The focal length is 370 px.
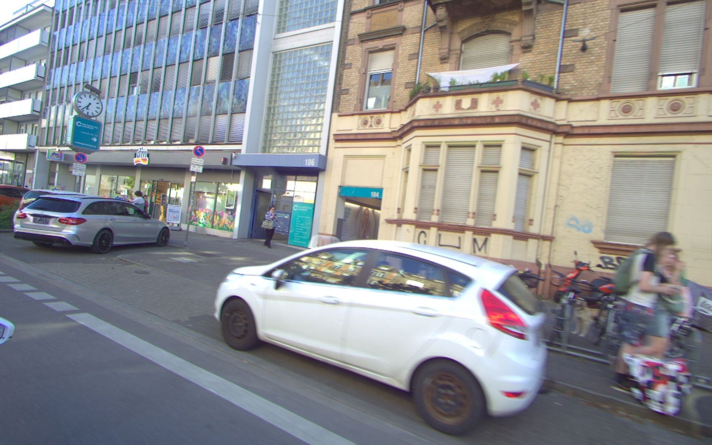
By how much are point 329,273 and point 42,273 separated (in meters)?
6.08

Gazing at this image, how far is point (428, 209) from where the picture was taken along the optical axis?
11.3m

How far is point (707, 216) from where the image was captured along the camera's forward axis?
871 centimetres

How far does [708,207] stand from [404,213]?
293 inches

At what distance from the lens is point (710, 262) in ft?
28.4

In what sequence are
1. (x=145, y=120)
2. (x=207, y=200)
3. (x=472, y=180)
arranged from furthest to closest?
1. (x=145, y=120)
2. (x=207, y=200)
3. (x=472, y=180)

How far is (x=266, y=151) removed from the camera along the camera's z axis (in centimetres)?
1793

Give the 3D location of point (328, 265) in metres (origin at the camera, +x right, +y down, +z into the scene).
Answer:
(-0.36, 0.39, 4.49)

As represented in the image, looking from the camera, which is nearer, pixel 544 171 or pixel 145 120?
pixel 544 171

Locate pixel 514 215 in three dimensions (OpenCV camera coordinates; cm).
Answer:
(431, -44, 1006)

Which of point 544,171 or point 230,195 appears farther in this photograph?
point 230,195

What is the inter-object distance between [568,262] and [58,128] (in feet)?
114

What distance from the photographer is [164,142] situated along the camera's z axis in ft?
68.6

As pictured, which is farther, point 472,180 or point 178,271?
point 472,180

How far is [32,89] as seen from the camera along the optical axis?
32419 mm

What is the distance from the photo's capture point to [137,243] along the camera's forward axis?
11382 mm

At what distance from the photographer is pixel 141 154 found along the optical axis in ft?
67.2

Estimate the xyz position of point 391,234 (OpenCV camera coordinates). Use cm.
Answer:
(118, 5, 1281)

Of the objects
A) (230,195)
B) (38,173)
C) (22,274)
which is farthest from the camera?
(38,173)

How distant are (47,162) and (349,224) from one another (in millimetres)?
29459

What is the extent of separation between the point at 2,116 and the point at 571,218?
44.9 metres

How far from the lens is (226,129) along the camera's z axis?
18.0 meters

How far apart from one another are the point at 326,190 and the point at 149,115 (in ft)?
45.6
